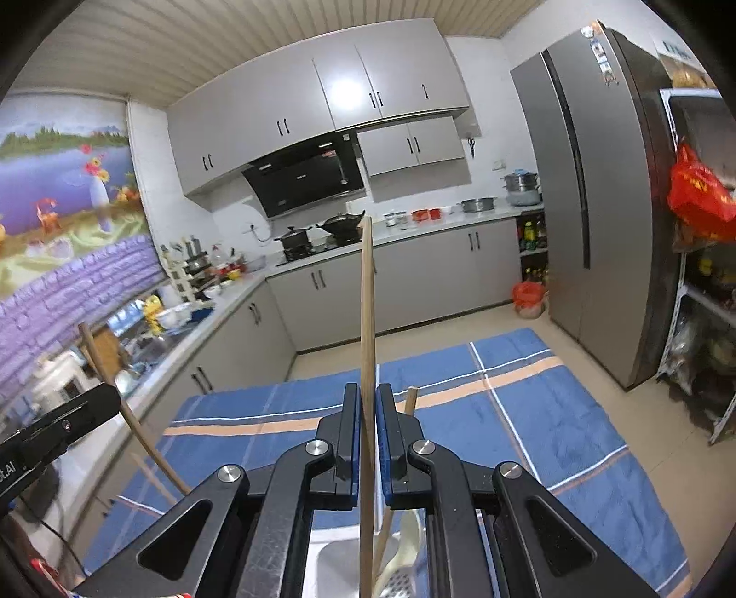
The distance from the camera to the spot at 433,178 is 7.3 feet.
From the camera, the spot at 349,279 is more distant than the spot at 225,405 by 5.0 feet.
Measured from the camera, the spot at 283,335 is 7.0 feet away.
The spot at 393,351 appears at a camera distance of 6.6 feet.
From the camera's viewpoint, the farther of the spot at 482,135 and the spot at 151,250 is the spot at 482,135.
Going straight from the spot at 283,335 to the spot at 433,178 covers 6.0 feet.
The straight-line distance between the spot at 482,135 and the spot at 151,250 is 9.3 feet.
